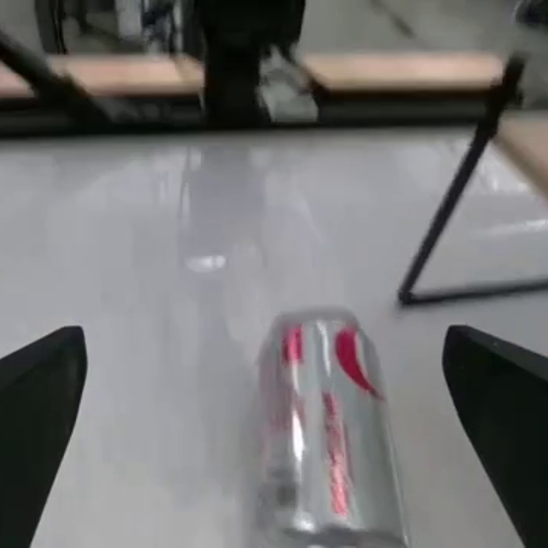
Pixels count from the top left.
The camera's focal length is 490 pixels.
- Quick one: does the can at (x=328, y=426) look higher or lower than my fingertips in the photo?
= lower
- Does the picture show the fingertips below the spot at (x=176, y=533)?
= no
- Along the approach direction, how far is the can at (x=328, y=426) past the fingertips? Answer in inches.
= 3.4
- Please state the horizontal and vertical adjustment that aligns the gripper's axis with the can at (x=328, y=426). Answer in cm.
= 3.8 right, then 8.7 down
